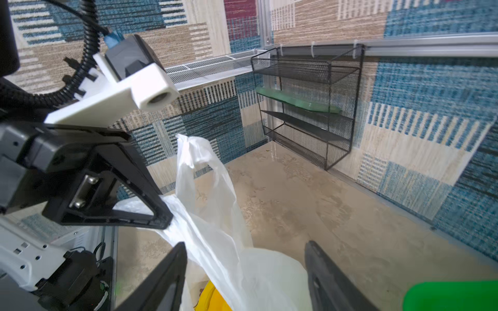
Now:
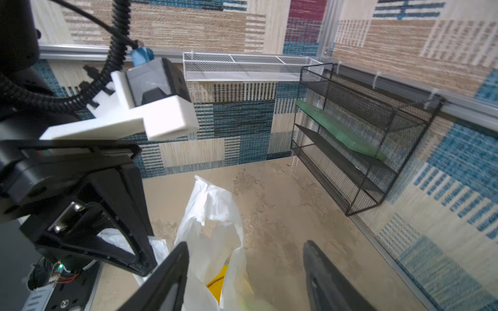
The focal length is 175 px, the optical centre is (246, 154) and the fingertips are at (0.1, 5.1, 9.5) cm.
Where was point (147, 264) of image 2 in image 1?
[164, 217]
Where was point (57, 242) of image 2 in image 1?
[80, 217]
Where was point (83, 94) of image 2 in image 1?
[69, 84]
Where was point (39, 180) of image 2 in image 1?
[59, 147]
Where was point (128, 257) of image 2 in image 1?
[146, 217]
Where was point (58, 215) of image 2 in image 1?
[76, 190]
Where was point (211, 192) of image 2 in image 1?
[191, 141]
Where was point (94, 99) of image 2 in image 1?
[80, 88]
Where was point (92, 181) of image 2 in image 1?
[100, 152]
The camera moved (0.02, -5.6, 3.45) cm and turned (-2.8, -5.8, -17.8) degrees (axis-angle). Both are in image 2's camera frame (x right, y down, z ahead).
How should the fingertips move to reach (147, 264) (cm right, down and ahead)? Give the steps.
Same point in image 1: (164, 217)
Lens distortion: small
Without the rotation = (164, 217) rotated by (2.8, 5.8, 17.8) degrees = (172, 181)
Shift in y = 181 - 264 = -83 px
Pixels from centre = 181 - 154 = 27 px
Depth = (focal length · move down - pixels from centre · move ahead) / shift = (175 · (-5.6) - 27 · 3.45) / (-83) = (-980 - 93.15) / (-83) = -1073.15 / (-83) = 12.9 cm
Right of the camera ≈ -7.3 cm
Down from the camera ≈ 7.6 cm
From the fingertips = (right, down, depth) - fingertips = (-7.3, 7.6, 12.9) - (0.1, 5.1, 9.5) = (-7.4, 2.5, 3.4) cm
Between the fingers? no
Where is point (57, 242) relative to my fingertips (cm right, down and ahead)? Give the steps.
Same point in image 1: (80, 217)
Lens distortion: small
Without the rotation = (80, 217) rotated by (2.8, 5.8, 17.8) degrees = (103, 157)
Shift in y = 157 - 242 = -85 px
Pixels from centre = 157 - 154 = 3 px
Depth = (focal length · move down - pixels from centre · move ahead) / shift = (175 · (-5.6) - 3 · 3.45) / (-85) = (-980 - 10.35) / (-85) = -990.35 / (-85) = 11.7 cm
Right of the camera ≈ -12.6 cm
Down from the camera ≈ 5.5 cm
From the fingertips = (right, down, depth) - fingertips = (-12.6, 5.5, 11.7) - (0.1, 5.1, 9.5) = (-12.7, 0.4, 2.2) cm
Between the fingers? no
